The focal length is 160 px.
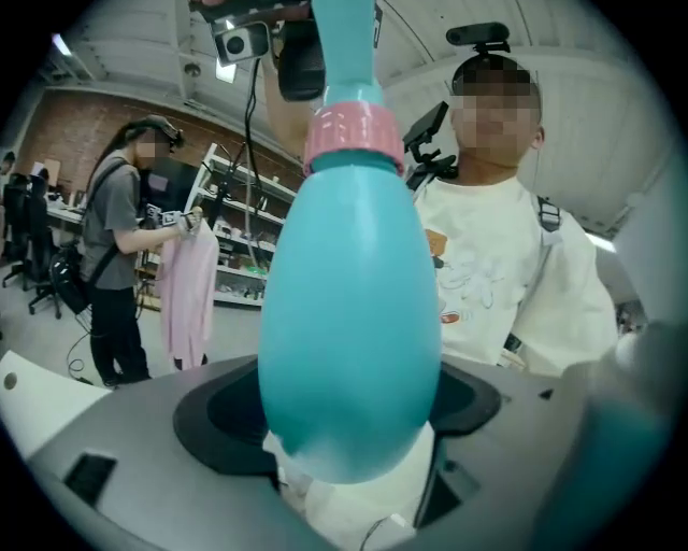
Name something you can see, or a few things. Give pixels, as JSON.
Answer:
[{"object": "collar", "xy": [346, 136]}]

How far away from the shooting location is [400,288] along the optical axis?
57 millimetres

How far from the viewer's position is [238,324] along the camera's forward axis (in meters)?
1.832

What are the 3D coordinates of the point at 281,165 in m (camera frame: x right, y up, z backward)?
(-0.996, 1.835, -2.272)

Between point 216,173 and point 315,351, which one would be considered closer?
point 315,351

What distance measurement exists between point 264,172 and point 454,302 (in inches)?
112.94

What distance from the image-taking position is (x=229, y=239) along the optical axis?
1839 mm

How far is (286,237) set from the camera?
2.71 inches

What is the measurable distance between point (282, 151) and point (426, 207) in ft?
9.554

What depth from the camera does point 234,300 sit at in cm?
205.9

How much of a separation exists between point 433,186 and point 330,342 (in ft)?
1.054

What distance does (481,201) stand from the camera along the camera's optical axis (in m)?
0.189

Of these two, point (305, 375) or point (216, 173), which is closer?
point (305, 375)

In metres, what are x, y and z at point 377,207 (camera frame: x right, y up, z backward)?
(0.014, 0.028, -0.061)

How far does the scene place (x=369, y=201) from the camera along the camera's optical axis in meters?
0.061

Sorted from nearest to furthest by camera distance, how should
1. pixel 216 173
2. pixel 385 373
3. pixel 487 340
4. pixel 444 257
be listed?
pixel 385 373
pixel 487 340
pixel 444 257
pixel 216 173

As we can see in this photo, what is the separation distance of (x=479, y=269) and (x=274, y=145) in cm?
305.8

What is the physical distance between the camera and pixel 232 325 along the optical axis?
1.756 metres
